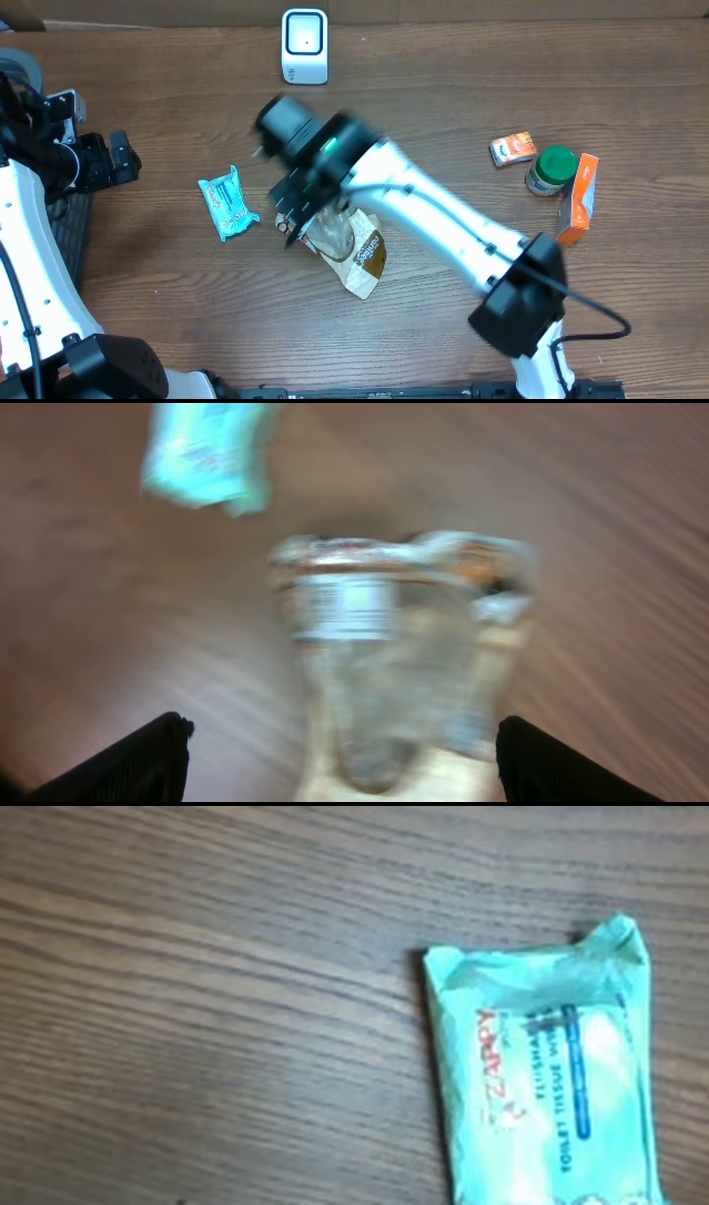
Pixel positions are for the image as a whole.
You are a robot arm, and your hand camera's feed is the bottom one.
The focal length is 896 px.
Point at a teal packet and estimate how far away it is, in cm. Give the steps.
Location: (550, 1104)
Opposite edges: (444, 1122), (652, 1094)
Apparent size = sqrt((652 - 444)**2 + (1122 - 1094)**2) = 210 px
Real size ~ 7.2 cm
Distance from the camera = focal length * real size / apparent size = 896 * 7.2 / 210 = 30.7 cm
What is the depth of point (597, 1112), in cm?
30.8
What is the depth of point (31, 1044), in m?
0.314
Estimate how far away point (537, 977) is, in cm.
31.6
